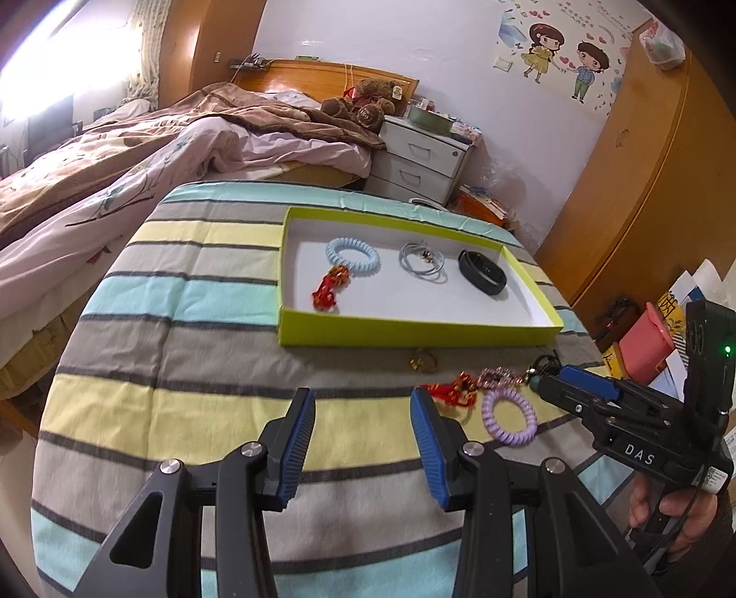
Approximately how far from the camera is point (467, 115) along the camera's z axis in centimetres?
119.5

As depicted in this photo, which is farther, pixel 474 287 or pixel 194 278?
pixel 474 287

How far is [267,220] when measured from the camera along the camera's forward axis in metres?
0.294

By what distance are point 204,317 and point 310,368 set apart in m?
0.088

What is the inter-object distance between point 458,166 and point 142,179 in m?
1.139

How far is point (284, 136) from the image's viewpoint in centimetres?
77.5

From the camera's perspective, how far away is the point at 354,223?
0.290 meters

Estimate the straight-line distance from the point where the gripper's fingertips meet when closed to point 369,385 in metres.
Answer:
0.056

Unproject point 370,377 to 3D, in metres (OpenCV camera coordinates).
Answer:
(0.004, 0.038, 0.190)

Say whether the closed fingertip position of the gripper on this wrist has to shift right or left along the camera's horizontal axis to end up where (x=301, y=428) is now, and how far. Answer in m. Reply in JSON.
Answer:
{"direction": "left", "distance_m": 0.022}

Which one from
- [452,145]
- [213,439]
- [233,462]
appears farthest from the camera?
[452,145]

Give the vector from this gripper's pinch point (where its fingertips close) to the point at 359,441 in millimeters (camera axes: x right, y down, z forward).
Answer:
(-3, 36, 26)

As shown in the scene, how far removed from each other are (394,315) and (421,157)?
1.121m

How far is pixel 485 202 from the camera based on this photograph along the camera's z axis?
4.316 feet

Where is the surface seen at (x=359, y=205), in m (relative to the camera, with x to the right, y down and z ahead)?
(-0.008, -0.161, 0.368)

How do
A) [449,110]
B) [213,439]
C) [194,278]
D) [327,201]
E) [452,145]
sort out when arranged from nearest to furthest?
[213,439]
[194,278]
[327,201]
[452,145]
[449,110]

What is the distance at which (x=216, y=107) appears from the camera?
114.7 centimetres

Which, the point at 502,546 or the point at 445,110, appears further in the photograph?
the point at 445,110

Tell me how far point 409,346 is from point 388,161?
1.194 meters

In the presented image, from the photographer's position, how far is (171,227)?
0.800 ft

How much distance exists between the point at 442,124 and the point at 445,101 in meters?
0.468

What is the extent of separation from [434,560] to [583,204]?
1.485 metres

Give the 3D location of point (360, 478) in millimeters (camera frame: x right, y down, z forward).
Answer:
(-2, 88, 141)

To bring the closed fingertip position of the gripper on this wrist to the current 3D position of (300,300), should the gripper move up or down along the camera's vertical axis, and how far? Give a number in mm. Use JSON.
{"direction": "up", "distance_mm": 52}

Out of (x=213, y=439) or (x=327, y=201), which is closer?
(x=213, y=439)

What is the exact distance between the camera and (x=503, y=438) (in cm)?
17.6

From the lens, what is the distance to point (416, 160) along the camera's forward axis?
3.577 feet
